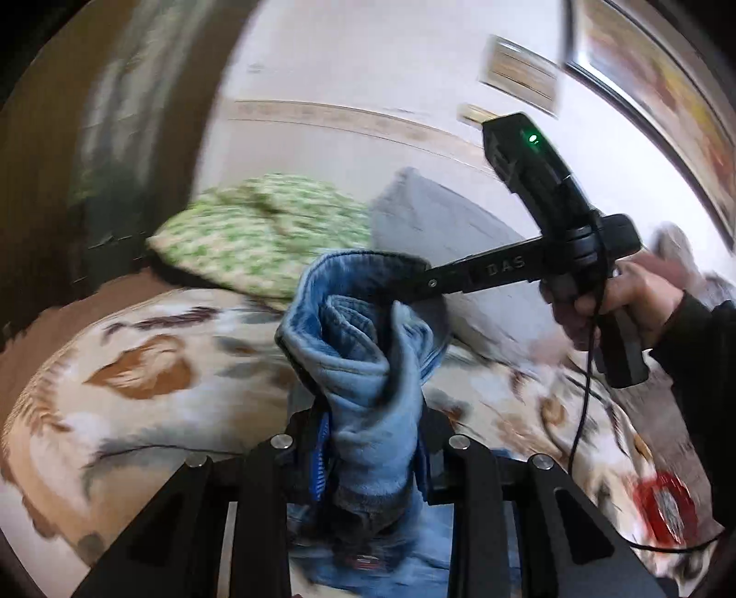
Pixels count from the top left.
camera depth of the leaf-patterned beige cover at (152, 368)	267 mm
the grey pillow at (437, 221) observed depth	689 mm
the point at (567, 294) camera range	145 mm
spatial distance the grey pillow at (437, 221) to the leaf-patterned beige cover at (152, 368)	687 mm
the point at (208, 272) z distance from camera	497 mm
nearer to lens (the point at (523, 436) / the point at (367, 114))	the point at (523, 436)
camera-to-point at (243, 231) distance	537 mm
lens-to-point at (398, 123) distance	843 mm
